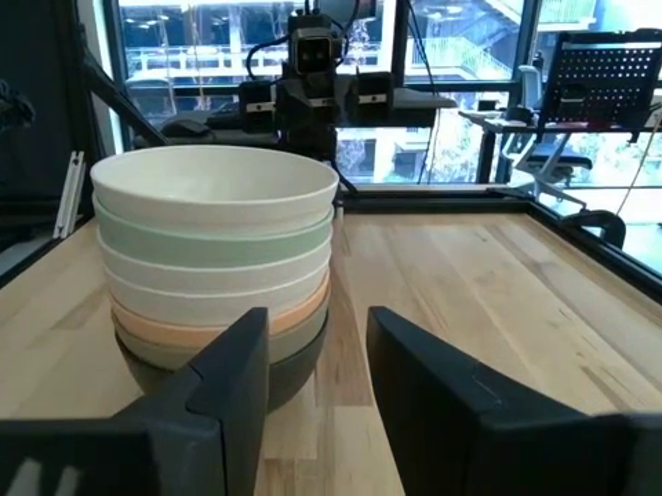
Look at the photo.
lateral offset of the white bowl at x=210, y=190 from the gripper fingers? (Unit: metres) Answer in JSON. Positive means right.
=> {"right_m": -0.065}
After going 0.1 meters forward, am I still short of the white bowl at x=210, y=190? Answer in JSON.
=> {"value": true}
